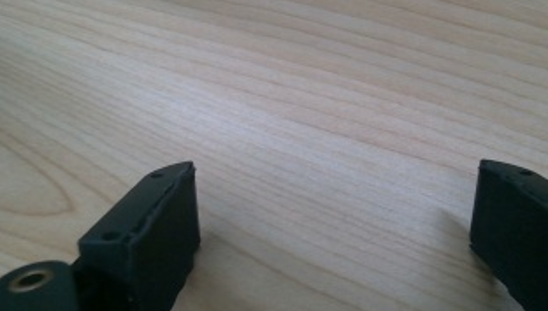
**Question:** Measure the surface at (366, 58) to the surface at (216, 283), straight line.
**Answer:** That's roughly 9.1 centimetres.

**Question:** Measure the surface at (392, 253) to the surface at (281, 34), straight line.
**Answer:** That's roughly 8.9 centimetres.

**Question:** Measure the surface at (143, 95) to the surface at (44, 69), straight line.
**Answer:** That's roughly 3.9 centimetres.

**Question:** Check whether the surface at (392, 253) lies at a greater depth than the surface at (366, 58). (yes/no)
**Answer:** no

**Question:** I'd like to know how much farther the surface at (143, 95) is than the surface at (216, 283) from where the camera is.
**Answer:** by 3.2 centimetres

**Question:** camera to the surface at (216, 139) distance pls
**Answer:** Looks like 12.2 centimetres.

